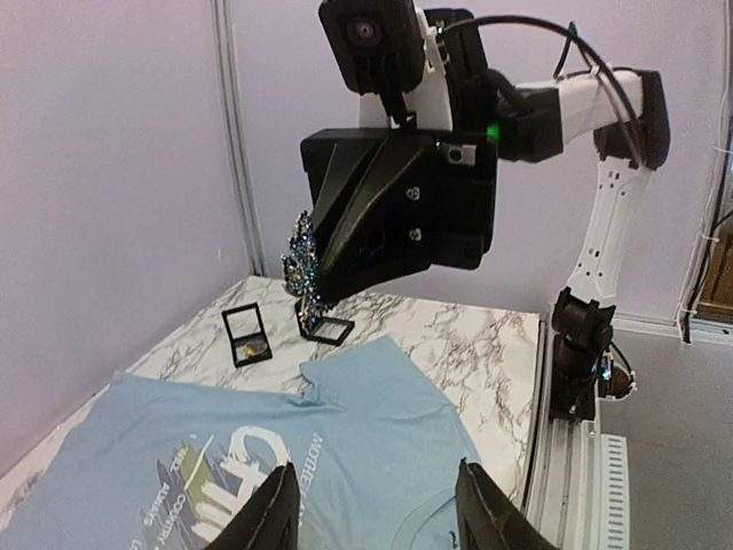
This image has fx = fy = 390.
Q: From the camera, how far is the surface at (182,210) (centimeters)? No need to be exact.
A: 76 cm.
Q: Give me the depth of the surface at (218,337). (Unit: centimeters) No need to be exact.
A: 72 cm.
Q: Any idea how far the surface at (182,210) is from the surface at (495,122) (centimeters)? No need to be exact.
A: 72 cm.
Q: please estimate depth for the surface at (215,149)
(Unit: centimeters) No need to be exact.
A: 82 cm.
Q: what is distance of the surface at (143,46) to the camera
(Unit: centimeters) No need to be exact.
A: 57 cm.
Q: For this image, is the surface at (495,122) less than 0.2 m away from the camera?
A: No.
